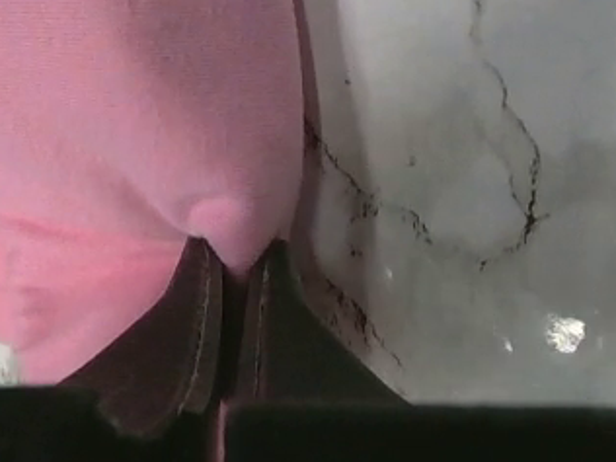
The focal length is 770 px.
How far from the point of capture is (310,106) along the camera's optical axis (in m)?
0.153

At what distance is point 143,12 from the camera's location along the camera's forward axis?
0.407ft

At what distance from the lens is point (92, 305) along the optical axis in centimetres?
16.4

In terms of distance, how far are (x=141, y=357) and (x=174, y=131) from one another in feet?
0.167

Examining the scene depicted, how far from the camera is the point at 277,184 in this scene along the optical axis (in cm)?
13.6

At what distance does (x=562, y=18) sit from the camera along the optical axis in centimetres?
12.5

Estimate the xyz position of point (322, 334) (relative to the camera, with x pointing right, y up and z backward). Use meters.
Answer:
(0.002, -0.013, -0.098)

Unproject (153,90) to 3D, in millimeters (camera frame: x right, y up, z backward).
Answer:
(-26, 24, -127)

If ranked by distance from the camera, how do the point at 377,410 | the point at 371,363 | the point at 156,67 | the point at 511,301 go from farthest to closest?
1. the point at 371,363
2. the point at 511,301
3. the point at 156,67
4. the point at 377,410

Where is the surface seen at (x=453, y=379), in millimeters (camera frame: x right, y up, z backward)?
(30, -30, -163)

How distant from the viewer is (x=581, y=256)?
0.140 meters

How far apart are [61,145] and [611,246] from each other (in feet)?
0.331

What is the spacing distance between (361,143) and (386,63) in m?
0.017

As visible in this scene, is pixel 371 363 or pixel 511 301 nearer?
pixel 511 301

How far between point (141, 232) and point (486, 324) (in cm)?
7.0

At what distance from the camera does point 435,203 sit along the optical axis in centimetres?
14.9

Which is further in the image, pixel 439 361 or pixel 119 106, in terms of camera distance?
pixel 439 361

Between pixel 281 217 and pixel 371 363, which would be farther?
pixel 371 363

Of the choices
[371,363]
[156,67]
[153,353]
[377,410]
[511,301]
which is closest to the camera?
[377,410]

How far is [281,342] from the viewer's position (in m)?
0.094

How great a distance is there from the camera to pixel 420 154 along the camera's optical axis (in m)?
0.147

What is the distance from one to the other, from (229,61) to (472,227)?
5.6 cm

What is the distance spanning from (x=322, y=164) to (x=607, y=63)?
58 mm
